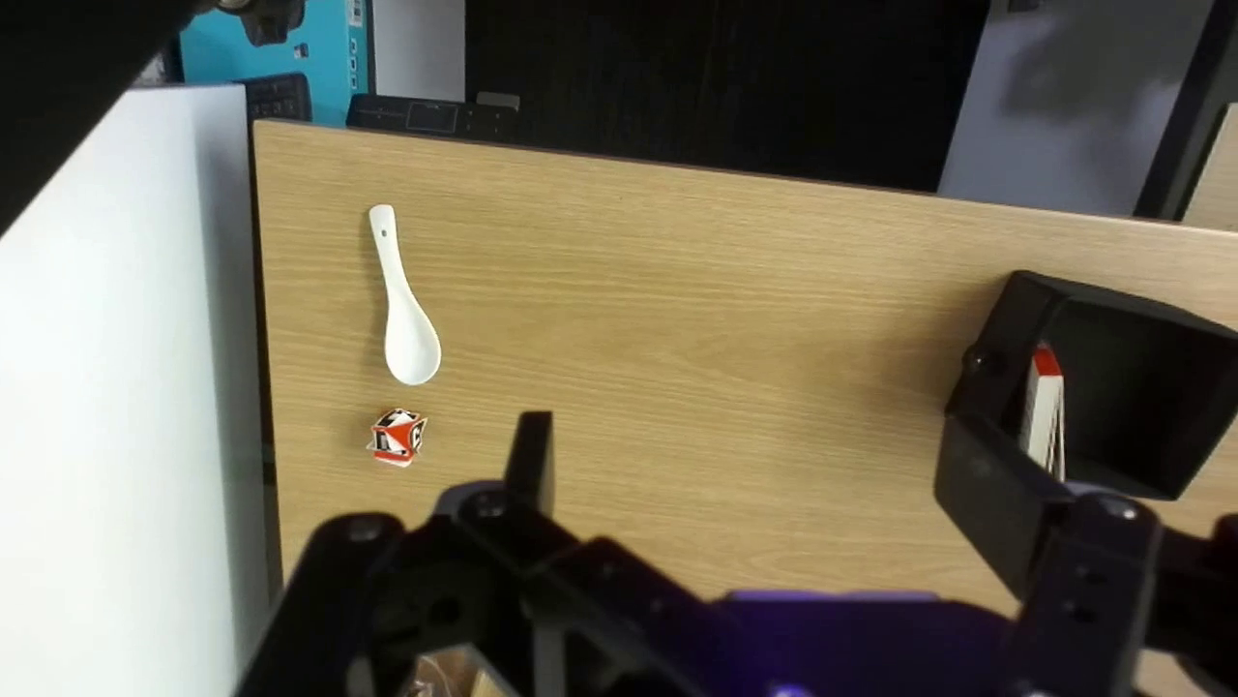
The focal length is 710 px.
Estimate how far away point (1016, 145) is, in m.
1.080
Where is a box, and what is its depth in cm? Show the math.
Location: (324, 51)
Edge pixels: (183, 62), (369, 62)
Size in pixels = 369 - 183 = 186 px
Physical size ~ 17.1 cm
Distance from the camera = focal length * physical size / size in pixels = 710 * 17.1 / 186 = 65.3 cm
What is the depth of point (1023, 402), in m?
0.520
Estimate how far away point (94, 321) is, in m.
0.517
